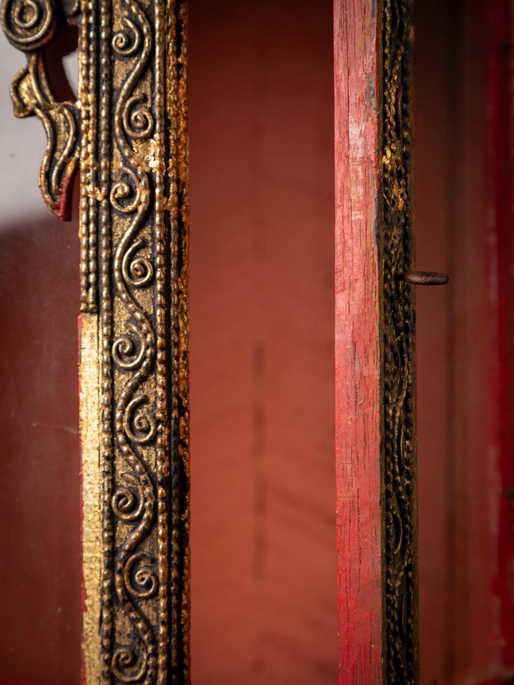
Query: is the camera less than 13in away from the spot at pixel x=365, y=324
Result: Yes
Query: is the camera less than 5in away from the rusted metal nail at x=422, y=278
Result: No
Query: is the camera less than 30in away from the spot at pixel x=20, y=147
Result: Yes
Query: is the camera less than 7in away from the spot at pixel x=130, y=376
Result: No
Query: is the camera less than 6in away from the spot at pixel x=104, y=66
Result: No
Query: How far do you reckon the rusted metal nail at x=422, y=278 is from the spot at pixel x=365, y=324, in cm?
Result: Around 2.6cm, point to point.
